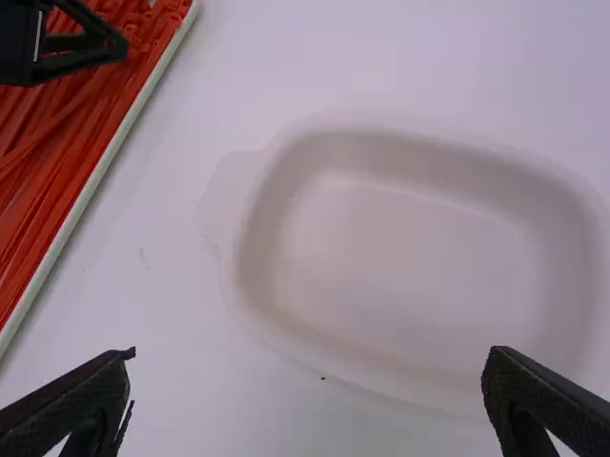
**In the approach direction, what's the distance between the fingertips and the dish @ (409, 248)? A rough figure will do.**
Estimated 0.14 meters.

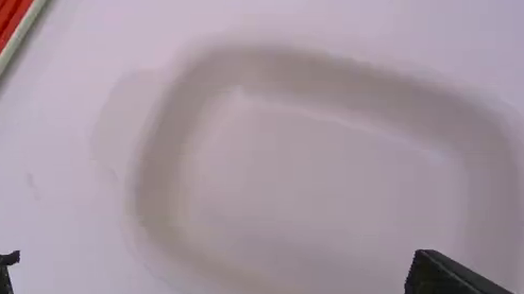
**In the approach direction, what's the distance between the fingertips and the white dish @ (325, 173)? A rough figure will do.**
Estimated 0.13 meters.

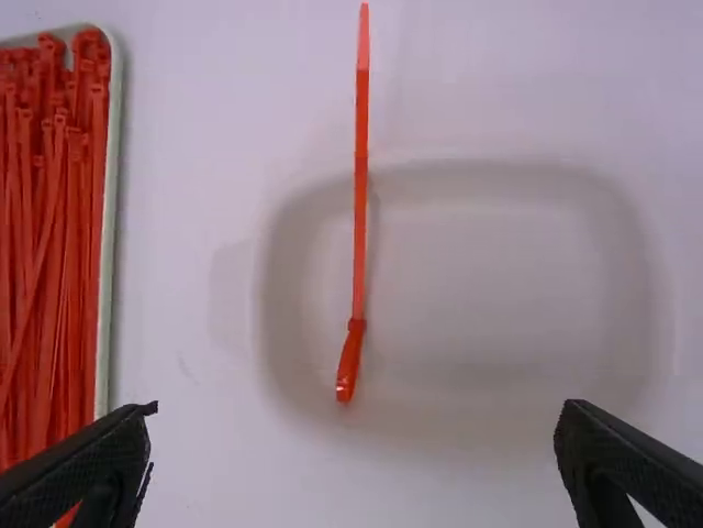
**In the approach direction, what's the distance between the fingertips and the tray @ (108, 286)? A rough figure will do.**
Estimated 0.18 meters.

